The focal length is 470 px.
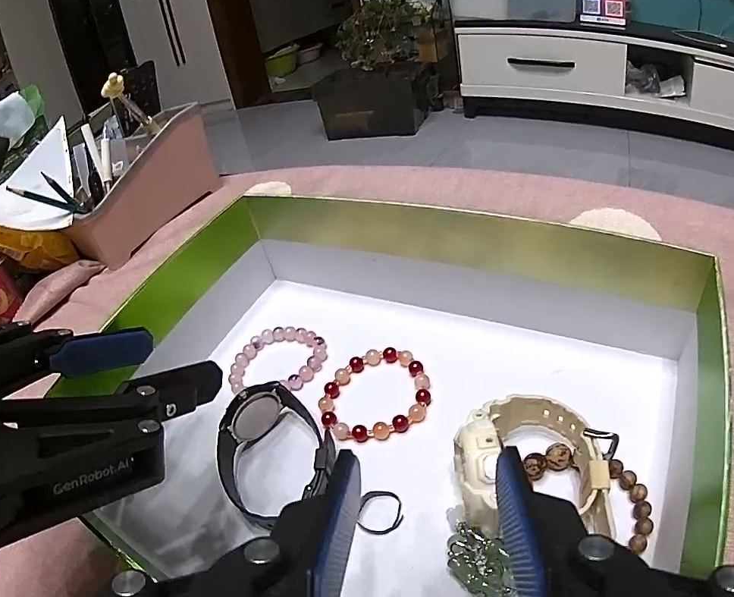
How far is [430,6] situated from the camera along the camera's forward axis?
5.328 feet

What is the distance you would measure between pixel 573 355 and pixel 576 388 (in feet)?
0.072

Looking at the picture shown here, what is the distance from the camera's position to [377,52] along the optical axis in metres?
1.712

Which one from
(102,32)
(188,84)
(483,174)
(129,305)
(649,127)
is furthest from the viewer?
(102,32)

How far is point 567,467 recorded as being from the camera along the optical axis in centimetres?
18.1

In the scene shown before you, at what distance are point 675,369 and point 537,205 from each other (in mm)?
180

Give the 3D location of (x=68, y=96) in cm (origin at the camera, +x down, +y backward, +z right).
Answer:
(-167.5, -297.5, -247.3)

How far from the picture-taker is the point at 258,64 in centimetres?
256.1

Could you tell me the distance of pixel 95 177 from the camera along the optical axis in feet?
1.342

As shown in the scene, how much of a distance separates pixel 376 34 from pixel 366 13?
103 millimetres

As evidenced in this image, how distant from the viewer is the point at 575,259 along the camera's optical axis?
20.7 centimetres

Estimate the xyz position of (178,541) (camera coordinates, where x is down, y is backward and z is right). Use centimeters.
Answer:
(11.6, -19.6, -9.8)

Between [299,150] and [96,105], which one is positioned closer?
[299,150]

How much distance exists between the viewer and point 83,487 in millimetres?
106

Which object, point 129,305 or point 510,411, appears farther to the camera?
point 129,305

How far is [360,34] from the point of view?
5.503ft

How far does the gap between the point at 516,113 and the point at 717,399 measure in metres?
1.721

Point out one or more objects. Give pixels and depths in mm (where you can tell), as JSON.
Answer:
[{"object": "wooden bead bracelet", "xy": [639, 496]}, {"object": "dark ring", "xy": [381, 511]}, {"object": "cream watch", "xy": [484, 450], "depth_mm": 158}]
